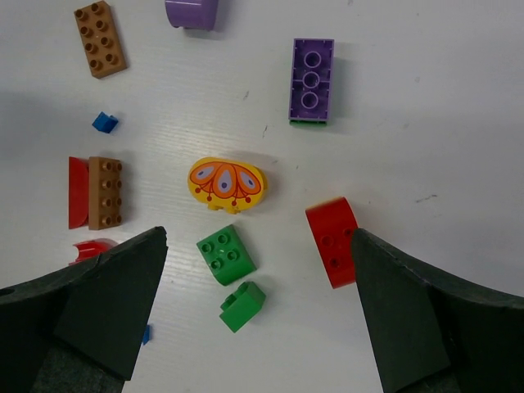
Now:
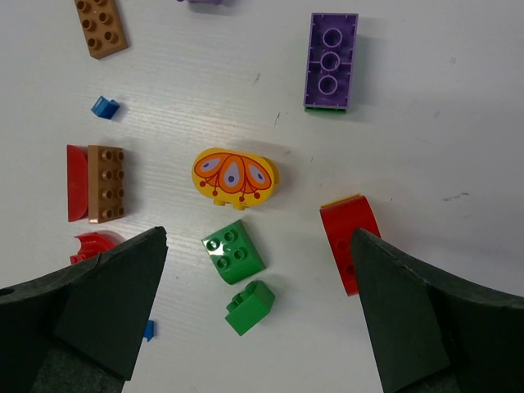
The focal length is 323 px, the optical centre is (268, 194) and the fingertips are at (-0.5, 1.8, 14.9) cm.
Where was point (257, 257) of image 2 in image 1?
[248, 259]
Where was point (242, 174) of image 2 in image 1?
[234, 181]
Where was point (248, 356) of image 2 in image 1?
[241, 355]
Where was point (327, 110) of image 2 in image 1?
[310, 122]
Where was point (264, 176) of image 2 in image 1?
[254, 182]
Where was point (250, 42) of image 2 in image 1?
[239, 64]
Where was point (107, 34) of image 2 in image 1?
[108, 56]
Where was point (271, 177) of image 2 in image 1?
[260, 183]
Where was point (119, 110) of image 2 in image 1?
[117, 125]
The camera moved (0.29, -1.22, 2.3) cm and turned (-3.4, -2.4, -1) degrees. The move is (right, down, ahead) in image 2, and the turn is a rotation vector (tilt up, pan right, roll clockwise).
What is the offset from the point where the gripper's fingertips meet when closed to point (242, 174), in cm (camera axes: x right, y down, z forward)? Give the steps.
In image 1: (234, 181)
Lens distortion: small
Without the rotation = (234, 181) rotated by (3.4, 2.4, 1) degrees = (248, 161)
Disparity in y = 161 - 174 = -13 px
Pixels from centre = 161 - 194 = -33 px
Depth = (focal length * move down - pixels from centre * move ahead) / disparity = (323 * (-1.22) - (-33) * 2.3) / (-13) = (-394.06 - (-75.9)) / (-13) = -318.16 / (-13) = 24.5 cm
Right of the camera = (x - centre x) * depth / focal length = (242 - 268) * 24.5 / 323 = -2.0 cm
Down from the camera = (y - centre y) * depth / focal length = (174 - 194) * 24.5 / 323 = -1.5 cm
Offset = (right, down, depth) - fingertips = (-2.0, -1.5, 24.5) - (-0.5, 1.8, 14.9) = (-1.5, -3.3, 9.6) cm
If I closed now, would that point be between the fingertips? no
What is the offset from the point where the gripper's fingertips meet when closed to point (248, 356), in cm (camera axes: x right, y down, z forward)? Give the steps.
In image 1: (241, 355)
Lens distortion: small
Without the rotation = (241, 355) rotated by (3.4, 2.4, 1) degrees = (253, 331)
Disparity in y = 331 - 356 = -25 px
Pixels from centre = 331 - 194 = 137 px
Depth = (focal length * move down - pixels from centre * move ahead) / disparity = (323 * (-1.22) - 137 * 2.3) / (-25) = (-394.06 - 315.1) / (-25) = -709.16 / (-25) = 28.4 cm
Right of the camera: about -1.8 cm
Down from the camera: about 14.4 cm
Offset = (right, down, depth) - fingertips = (-1.8, 14.4, 28.4) - (-0.5, 1.8, 14.9) = (-1.3, 12.6, 13.5) cm
If I closed now, would that point be between the fingertips? no
